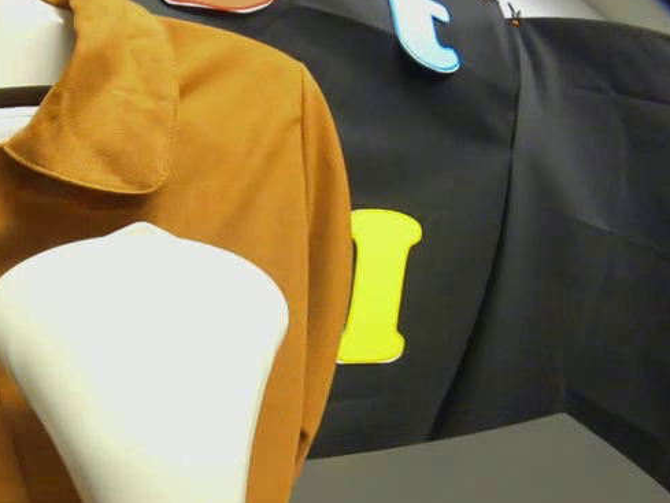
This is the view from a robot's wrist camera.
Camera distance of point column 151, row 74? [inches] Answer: 7.4
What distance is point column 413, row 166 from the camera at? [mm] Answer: 894
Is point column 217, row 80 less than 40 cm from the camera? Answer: Yes.
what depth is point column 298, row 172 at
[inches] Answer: 9.5
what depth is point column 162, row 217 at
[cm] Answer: 19.1
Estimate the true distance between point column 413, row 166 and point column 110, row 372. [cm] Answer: 86.3
